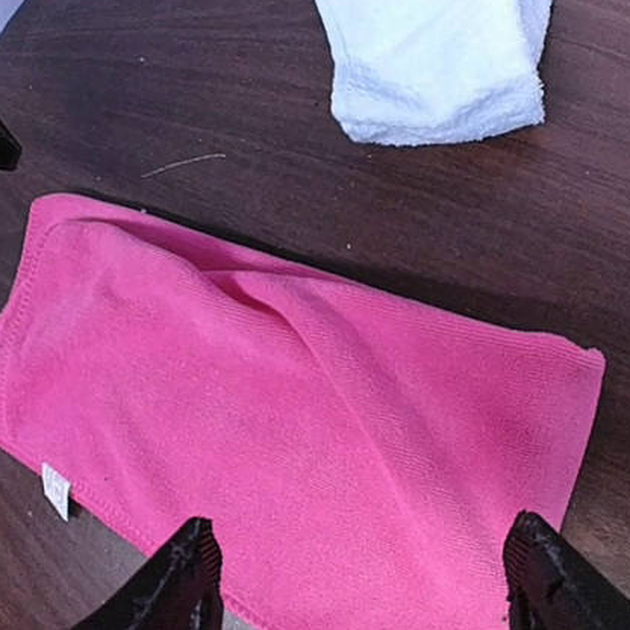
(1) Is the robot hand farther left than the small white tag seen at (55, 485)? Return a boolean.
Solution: False
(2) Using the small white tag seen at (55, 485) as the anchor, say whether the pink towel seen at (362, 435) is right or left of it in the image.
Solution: Right
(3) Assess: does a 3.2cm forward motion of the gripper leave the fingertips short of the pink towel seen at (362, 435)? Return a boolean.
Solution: True
